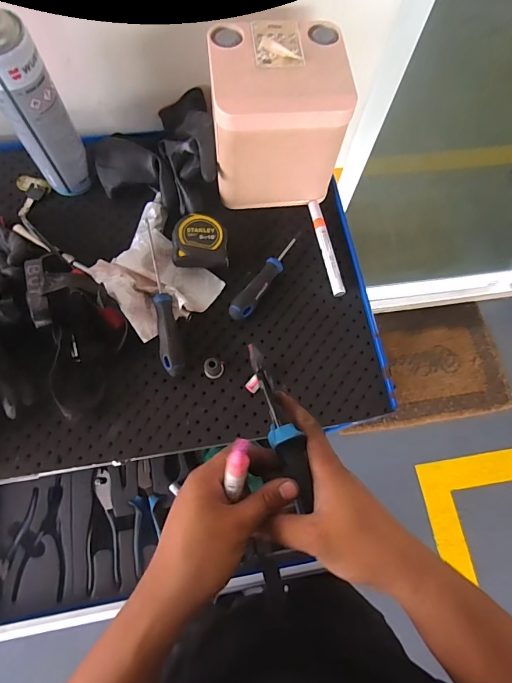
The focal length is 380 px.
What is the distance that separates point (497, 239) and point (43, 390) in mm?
1840

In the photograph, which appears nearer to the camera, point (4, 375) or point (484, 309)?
point (4, 375)

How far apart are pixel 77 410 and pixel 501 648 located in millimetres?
433

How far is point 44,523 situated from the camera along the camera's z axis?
23.95 inches

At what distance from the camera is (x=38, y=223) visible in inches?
19.46

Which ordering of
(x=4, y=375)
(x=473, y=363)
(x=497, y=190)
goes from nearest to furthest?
(x=4, y=375)
(x=473, y=363)
(x=497, y=190)

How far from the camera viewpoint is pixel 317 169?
479 mm

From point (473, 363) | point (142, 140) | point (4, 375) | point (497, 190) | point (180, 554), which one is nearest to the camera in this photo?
point (180, 554)

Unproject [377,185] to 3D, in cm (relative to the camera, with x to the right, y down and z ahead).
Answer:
(47.5, -60.7, 147.2)

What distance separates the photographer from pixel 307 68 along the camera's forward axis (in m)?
0.419

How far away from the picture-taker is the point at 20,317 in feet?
1.397

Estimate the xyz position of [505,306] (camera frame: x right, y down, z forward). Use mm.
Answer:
(1060, -149, 1601)

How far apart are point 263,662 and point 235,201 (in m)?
0.495

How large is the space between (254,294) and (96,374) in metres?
0.213

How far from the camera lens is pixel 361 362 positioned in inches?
18.81

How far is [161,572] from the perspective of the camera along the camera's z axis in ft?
0.884

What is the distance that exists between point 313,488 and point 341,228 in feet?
1.188

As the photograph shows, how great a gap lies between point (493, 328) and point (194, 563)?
1777 millimetres

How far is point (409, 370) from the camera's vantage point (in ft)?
4.641

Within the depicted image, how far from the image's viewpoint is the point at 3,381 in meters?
0.407

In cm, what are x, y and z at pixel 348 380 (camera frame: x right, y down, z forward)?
(11.5, 4.9, 46.9)

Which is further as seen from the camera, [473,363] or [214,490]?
[473,363]
